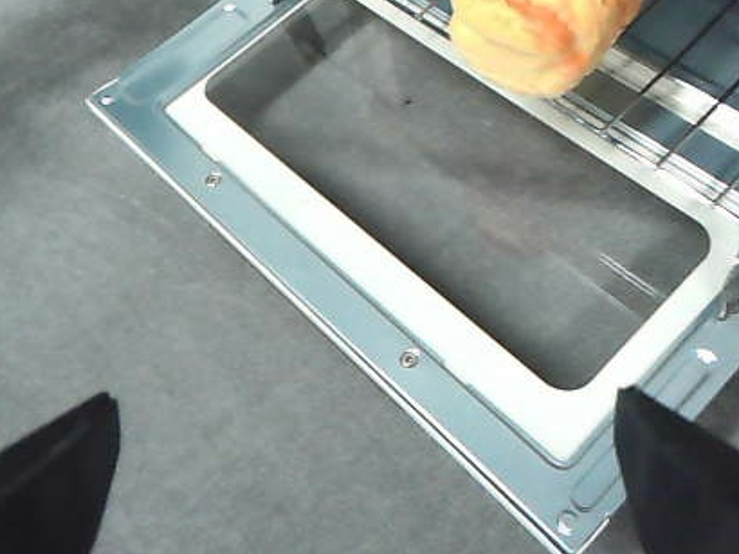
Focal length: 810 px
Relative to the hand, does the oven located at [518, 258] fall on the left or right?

right

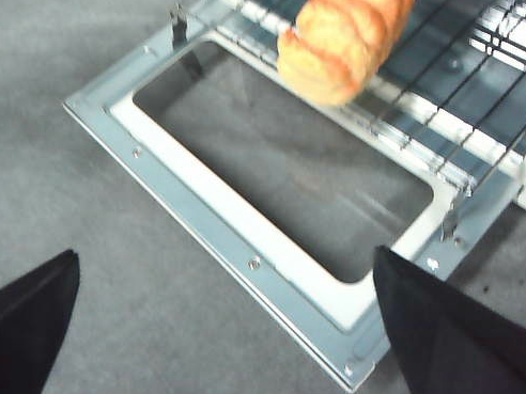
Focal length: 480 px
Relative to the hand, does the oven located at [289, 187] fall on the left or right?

right

